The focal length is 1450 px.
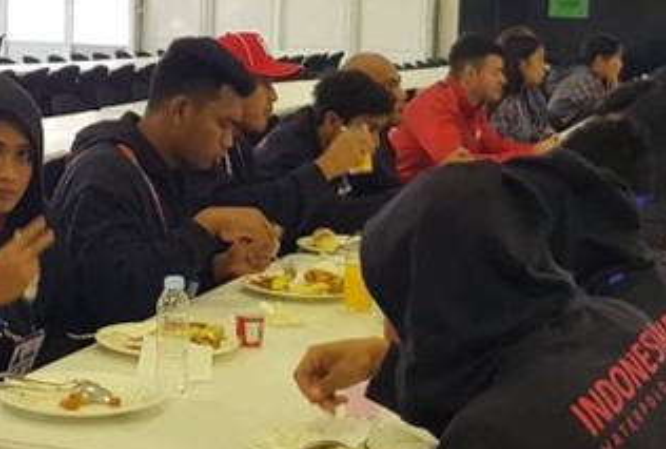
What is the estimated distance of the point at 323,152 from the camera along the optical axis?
4.63 meters

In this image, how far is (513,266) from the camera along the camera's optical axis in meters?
1.78

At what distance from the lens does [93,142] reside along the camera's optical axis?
3.35 m

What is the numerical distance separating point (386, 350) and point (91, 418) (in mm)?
500

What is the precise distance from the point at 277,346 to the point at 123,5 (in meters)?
14.7

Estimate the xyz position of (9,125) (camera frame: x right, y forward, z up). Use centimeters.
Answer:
(-62, 275, 19)

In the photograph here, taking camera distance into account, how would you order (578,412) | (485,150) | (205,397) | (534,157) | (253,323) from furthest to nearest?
(485,150)
(253,323)
(205,397)
(534,157)
(578,412)

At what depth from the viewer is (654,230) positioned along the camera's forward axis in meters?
3.08

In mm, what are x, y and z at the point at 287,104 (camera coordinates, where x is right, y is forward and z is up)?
(-215, 6833, 570)

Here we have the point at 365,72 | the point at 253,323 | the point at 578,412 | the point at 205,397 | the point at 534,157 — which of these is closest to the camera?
the point at 578,412

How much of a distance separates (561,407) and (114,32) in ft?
52.4

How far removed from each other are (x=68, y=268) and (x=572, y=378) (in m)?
1.62

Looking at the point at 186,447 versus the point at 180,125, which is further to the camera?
the point at 180,125

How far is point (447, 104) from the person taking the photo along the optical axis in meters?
5.93

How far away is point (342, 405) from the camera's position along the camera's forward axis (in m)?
2.42

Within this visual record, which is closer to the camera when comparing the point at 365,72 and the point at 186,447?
the point at 186,447

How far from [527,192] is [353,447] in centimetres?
51

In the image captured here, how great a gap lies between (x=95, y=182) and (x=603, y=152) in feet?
3.64

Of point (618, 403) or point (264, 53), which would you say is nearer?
point (618, 403)

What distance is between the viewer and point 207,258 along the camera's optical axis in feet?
10.7

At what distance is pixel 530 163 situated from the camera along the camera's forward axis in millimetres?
2063

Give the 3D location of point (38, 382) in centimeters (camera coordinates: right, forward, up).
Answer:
(-49, 243, -27)

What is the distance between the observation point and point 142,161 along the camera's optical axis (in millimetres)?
3381
